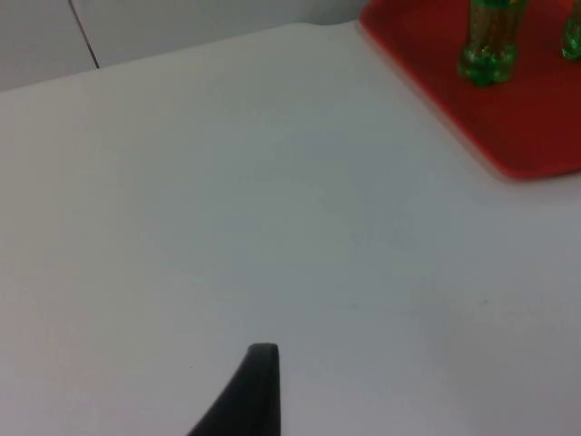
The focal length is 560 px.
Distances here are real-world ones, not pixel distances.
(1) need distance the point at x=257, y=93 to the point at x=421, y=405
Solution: 411 mm.
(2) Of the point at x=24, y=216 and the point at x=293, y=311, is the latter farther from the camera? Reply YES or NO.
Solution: NO.
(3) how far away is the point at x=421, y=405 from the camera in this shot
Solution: 401 mm.
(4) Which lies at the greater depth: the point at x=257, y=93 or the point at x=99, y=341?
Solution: The point at x=257, y=93.
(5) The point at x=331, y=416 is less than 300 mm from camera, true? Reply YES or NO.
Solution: NO.
